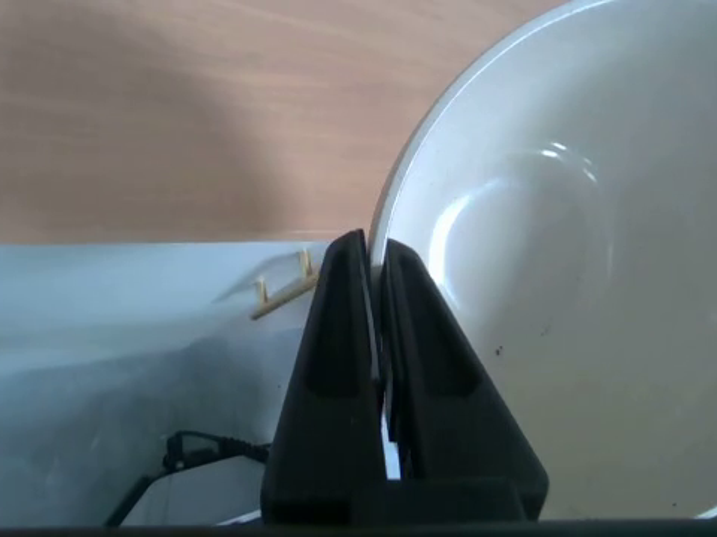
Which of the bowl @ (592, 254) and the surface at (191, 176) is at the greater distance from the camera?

The surface at (191, 176).

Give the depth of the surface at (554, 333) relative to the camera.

Roughly 16.9 centimetres.

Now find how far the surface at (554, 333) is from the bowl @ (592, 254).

Roughly 3.0 centimetres.

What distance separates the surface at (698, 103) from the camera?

Roughly 14.1 centimetres.

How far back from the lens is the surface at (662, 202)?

Roughly 16.1 centimetres.

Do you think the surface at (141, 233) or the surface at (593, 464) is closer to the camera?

The surface at (593, 464).

